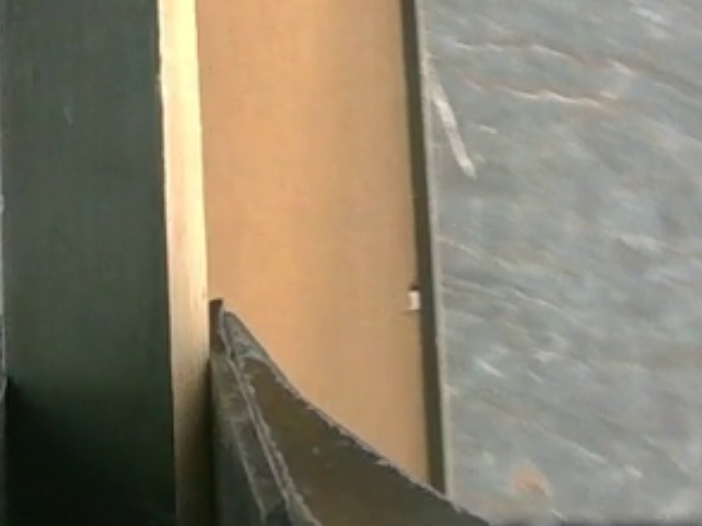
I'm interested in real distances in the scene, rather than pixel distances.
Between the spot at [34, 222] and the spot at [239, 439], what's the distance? 1.4 inches
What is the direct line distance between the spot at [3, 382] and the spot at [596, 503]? 16.0 inches
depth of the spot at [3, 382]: 4.3 inches
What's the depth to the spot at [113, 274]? 4.4 inches
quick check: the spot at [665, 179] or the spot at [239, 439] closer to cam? the spot at [239, 439]
